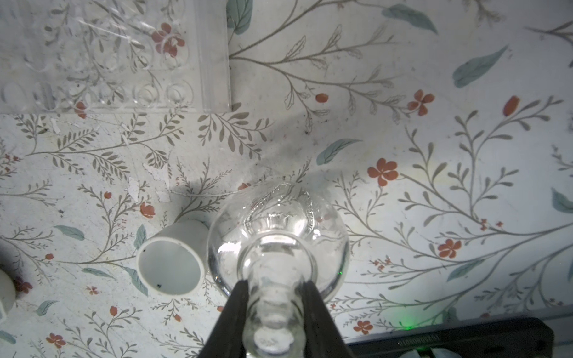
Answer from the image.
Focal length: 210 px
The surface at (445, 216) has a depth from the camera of 160 mm.
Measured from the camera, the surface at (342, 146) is 147 mm away.
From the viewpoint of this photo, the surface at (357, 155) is 148 mm away.
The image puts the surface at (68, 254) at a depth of 178 mm.
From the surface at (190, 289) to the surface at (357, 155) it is 140 mm.
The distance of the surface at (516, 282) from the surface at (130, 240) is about 306 mm.
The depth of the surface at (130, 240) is 172 mm.
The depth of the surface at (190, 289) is 139 mm.
